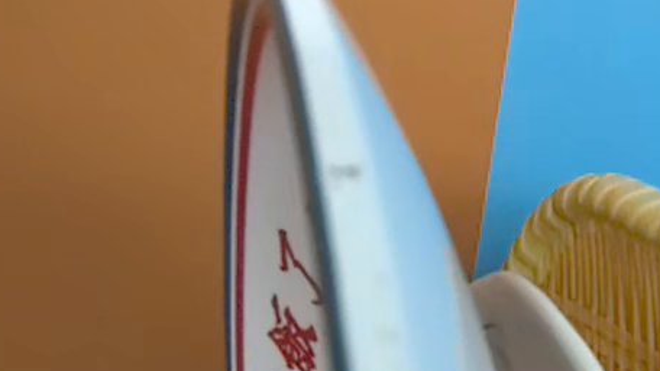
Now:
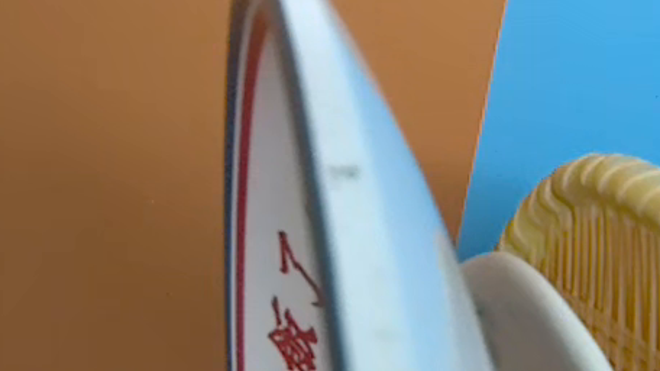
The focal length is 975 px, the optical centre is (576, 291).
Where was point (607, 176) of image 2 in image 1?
[601, 194]
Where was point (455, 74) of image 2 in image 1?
[466, 104]
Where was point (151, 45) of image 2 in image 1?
[187, 94]
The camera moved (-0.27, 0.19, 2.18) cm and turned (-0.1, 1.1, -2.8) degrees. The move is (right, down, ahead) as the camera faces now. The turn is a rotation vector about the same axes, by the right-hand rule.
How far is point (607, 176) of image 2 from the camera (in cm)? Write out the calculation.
Same point in image 1: (601, 194)
Lens distortion: small, but non-square pixels can throw off triangulation
Estimated depth ≈ 19.9 cm
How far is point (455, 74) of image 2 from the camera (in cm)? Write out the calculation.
Same point in image 1: (466, 104)
Lens distortion: small, but non-square pixels can throw off triangulation
Estimated depth ≈ 28.3 cm
